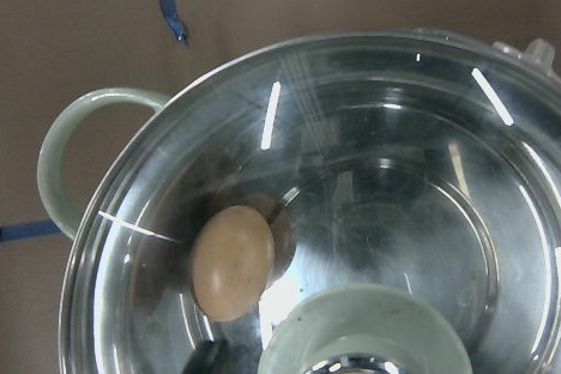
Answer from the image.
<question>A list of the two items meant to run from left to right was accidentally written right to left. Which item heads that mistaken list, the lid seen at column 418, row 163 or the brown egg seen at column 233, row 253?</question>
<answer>the lid</answer>
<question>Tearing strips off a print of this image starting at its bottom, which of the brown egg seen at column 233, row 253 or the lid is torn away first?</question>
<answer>the brown egg</answer>
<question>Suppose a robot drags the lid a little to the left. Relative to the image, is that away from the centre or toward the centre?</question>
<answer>toward the centre</answer>
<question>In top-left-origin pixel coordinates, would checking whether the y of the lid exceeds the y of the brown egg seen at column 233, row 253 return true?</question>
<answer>no</answer>
